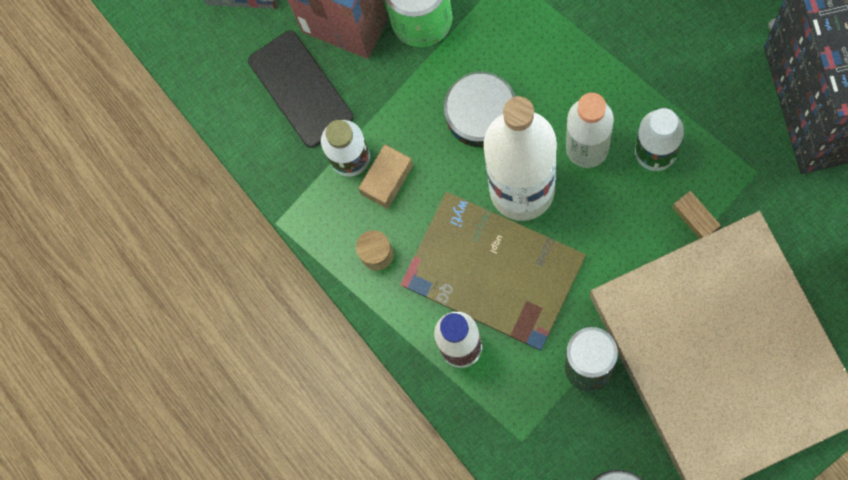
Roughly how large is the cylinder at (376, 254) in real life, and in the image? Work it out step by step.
Real size ≈ 4.6 cm
Edge pixels: (365, 232), (383, 268)
Size in pixels = √((383 − 365)² + (268 − 232)²) = 40 px
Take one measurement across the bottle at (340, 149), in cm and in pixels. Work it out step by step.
Real size ≈ 4.5 cm
Edge pixels: (327, 156), (363, 138)
Size in pixels = √((363 − 327)² + (156 − 138)²) = 40 px
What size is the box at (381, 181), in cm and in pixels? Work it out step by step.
Real size ≈ 6.4 cm
Edge pixels: (371, 200), (399, 153)
Size in pixels = √((399 − 371)² + (200 − 153)²) = 55 px
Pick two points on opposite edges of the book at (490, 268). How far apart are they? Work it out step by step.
Real size ≈ 17.7 cm
Edge pixels: (424, 238), (563, 302)
Size in pixels = √((563 − 424)² + (302 − 238)²) = 153 px
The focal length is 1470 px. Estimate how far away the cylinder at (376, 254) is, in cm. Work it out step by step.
Depth = focal length × real size / size in pixels = 1470 × 4.6 / 40 = 169.0 cm
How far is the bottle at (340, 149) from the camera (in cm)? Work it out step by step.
Depth = focal length × real size / size in pixels = 1470 × 4.5 / 40 = 165.4 cm
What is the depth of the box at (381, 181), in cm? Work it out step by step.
Depth = focal length × real size / size in pixels = 1470 × 6.4 / 55 = 171.1 cm
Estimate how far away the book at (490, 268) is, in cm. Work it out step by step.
Depth = focal length × real size / size in pixels = 1470 × 17.7 / 153 = 170.1 cm
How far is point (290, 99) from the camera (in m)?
1.758
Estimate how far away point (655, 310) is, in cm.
163.9
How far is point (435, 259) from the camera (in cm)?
170.0
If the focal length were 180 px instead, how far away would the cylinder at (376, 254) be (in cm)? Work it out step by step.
Depth = focal length × real size / size in pixels = 180 × 4.6 / 40 = 20.7 cm
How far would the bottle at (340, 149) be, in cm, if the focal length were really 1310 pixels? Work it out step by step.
Depth = focal length × real size / size in pixels = 1310 × 4.5 / 40 = 147.4 cm
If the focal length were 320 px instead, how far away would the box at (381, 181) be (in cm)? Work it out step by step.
Depth = focal length × real size / size in pixels = 320 × 6.4 / 55 = 37.2 cm
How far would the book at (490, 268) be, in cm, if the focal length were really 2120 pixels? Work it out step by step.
Depth = focal length × real size / size in pixels = 2120 × 17.7 / 153 = 245.3 cm
